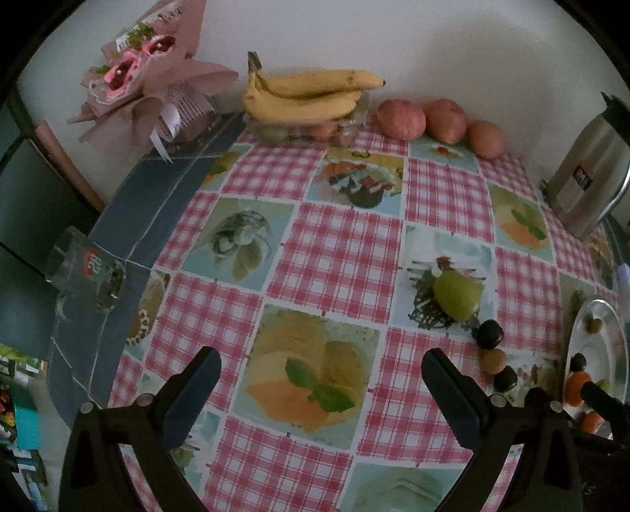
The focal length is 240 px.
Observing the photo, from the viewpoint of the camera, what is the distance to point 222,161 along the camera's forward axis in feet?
1.102

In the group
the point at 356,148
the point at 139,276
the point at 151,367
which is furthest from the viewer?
the point at 356,148

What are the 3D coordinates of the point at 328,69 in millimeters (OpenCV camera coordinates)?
(16, -351, 296)

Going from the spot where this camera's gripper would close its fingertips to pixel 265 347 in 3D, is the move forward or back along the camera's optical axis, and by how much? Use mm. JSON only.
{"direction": "forward", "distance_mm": 84}

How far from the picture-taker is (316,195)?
281mm

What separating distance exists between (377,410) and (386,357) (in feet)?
0.164

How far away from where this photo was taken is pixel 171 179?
1.111 ft

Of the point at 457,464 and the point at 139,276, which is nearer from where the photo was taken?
the point at 457,464

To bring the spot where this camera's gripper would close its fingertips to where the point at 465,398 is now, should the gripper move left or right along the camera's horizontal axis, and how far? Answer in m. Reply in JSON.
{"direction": "right", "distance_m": 0.052}

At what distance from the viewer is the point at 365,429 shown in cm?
17.7

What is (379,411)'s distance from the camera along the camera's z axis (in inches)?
7.20

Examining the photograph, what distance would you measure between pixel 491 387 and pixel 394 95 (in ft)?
1.462

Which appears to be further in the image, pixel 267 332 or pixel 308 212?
pixel 308 212

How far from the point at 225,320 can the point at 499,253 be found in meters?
0.319

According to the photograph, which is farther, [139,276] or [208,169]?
[208,169]

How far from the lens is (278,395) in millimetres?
196

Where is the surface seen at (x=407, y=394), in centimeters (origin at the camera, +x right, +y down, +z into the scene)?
(7.9, 10.4, 18.6)

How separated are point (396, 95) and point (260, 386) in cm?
46.6

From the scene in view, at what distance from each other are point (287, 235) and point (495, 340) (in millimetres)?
242

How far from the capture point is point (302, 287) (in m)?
0.236

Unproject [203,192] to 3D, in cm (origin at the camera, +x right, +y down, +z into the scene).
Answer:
(-16.9, -12.4, 30.9)

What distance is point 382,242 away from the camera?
0.819 feet

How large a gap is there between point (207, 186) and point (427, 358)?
348 mm

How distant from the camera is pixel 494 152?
0.275 metres

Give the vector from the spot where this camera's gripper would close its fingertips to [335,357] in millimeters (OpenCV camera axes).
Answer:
(15, 36, 76)

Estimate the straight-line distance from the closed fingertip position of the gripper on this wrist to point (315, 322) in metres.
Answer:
0.091

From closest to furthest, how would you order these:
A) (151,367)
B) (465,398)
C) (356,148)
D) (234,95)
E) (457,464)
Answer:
(465,398) < (457,464) < (151,367) < (356,148) < (234,95)
